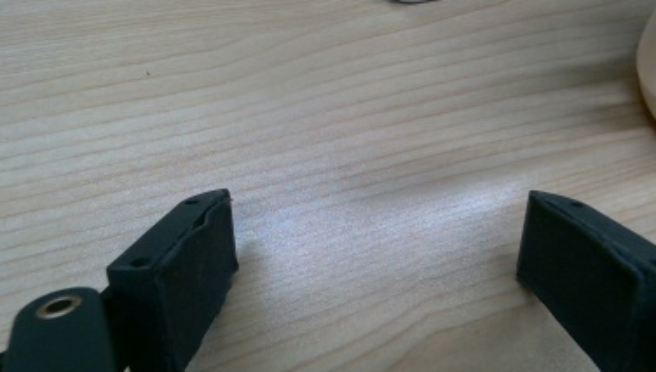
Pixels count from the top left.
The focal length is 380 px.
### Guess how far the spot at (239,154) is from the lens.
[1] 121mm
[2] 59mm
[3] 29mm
[1] 121mm

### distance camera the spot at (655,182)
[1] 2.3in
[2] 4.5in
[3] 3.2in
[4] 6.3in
[2] 4.5in

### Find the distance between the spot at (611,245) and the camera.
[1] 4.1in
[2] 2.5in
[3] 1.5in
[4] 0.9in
[2] 2.5in

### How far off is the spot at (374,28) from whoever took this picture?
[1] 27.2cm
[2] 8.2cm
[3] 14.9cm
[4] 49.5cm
[3] 14.9cm

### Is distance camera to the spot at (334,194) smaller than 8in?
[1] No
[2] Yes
[2] Yes

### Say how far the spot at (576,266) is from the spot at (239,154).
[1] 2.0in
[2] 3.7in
[2] 3.7in

